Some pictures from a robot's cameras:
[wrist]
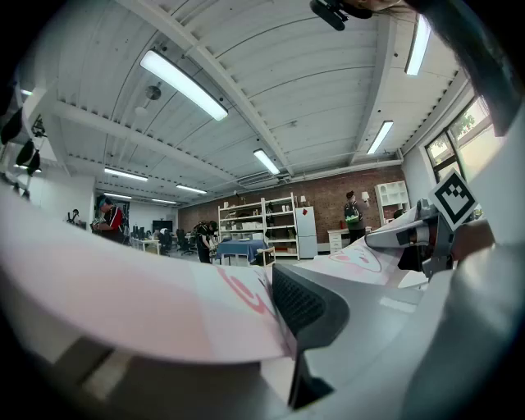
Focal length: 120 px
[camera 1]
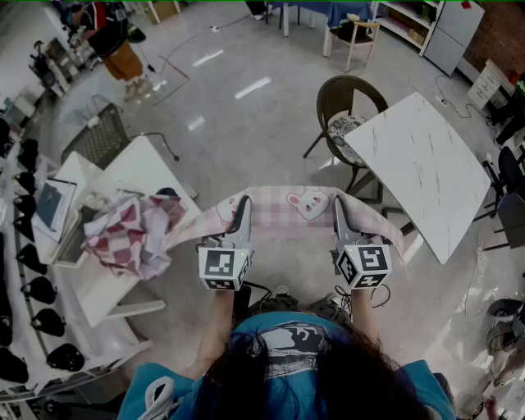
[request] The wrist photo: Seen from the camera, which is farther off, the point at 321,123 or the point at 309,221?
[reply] the point at 309,221
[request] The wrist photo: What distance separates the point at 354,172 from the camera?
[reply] 3.40 metres
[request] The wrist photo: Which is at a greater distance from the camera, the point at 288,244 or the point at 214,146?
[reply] the point at 288,244
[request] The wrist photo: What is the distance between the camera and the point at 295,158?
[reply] 3.24 metres
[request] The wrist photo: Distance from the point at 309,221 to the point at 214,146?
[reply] 3.04 metres
